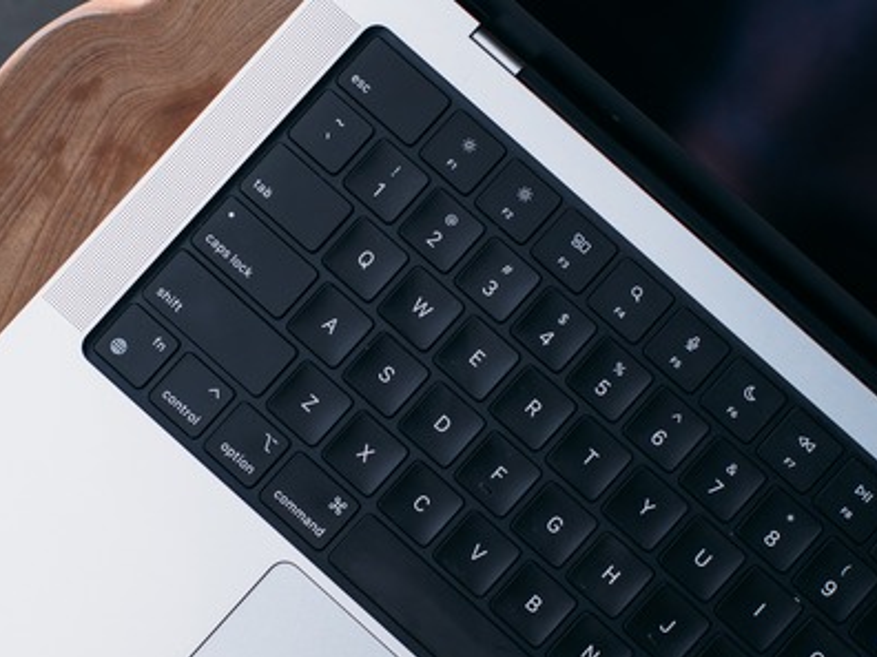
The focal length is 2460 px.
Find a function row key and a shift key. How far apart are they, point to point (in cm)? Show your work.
Function row key: pixel (393, 91), depth: about 62.4 cm
Shift key: pixel (220, 324), depth: about 62.0 cm
Offset in the image plane: about 7.4 cm
Depth offset = 62.4 - 62.0 = 0.4 cm
Distance = sqrt(offset in the image plane^2 + depth offset^2) = sqrt(7.4^2 + 0.4^2) = 7.4 cm
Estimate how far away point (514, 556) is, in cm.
62.1
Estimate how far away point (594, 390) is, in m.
0.625
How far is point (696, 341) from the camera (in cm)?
62.6
